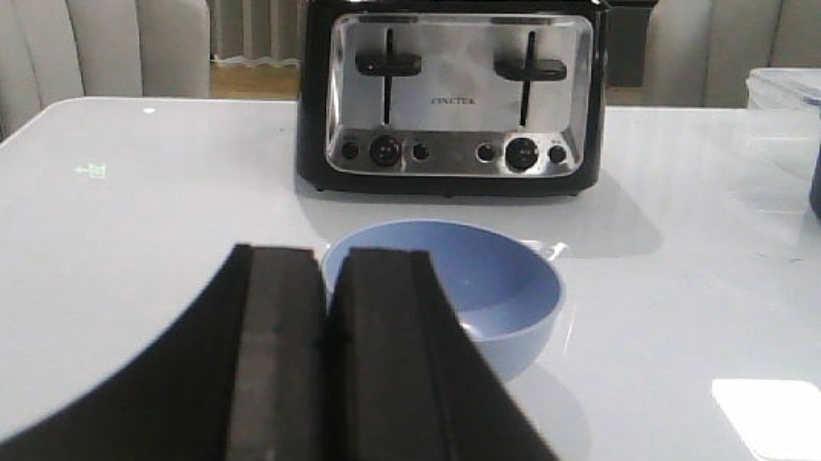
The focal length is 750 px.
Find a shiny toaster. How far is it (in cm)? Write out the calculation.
Location: (454, 80)
Endpoints: (301, 77), (604, 84)
Size in the image = sqrt((604 - 301)^2 + (84 - 77)^2) = 303 px
Physical size ≈ 25.0 cm
Distance from the camera = focal length * physical size / size in the image = 750 * 25.0 / 303 = 61.9 cm
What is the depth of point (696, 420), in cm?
39.5
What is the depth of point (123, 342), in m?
0.450
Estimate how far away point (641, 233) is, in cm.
60.2
